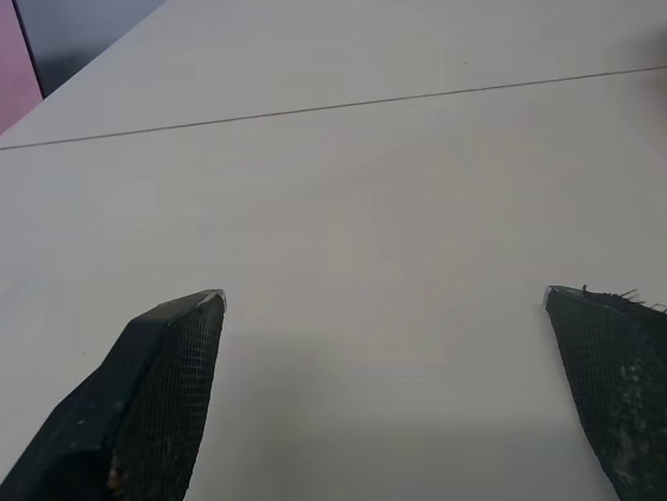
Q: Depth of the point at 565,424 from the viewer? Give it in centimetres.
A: 8.9
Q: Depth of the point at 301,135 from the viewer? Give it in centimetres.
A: 20.8
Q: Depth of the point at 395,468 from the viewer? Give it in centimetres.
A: 9.2
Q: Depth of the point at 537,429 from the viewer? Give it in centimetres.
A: 9.0
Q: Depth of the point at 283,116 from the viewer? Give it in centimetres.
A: 22.6
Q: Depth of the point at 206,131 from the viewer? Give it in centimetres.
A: 23.6
